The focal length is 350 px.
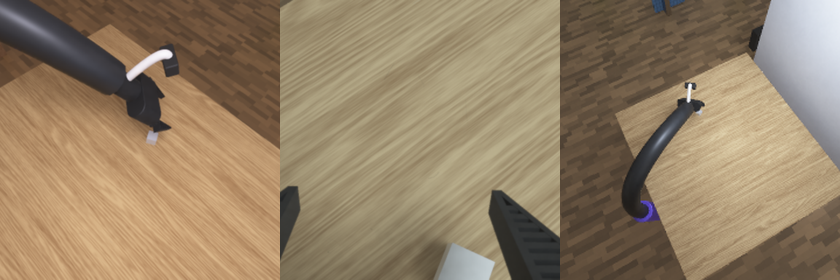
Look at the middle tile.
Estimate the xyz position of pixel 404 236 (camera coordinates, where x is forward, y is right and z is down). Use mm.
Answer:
(205, -9, 56)

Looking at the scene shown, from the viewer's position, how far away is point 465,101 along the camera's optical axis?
0.23m

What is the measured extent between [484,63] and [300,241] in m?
0.16

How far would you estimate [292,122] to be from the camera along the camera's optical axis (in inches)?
8.82

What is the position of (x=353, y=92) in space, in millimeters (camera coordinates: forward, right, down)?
(232, -44, -32)

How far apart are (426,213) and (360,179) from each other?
0.04m

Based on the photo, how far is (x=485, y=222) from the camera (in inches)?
8.24

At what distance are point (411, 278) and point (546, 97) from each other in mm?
142

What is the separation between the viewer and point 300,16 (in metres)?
0.25

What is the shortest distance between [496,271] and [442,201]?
48mm

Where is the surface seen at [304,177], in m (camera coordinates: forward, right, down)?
(0.214, -0.071, 0.023)

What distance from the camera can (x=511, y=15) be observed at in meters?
0.25

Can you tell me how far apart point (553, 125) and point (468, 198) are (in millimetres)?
73

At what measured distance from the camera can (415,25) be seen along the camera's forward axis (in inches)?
9.76

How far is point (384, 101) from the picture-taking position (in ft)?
0.76

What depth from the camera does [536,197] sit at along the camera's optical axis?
21.5 centimetres

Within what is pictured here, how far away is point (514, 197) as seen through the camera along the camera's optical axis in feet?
0.70
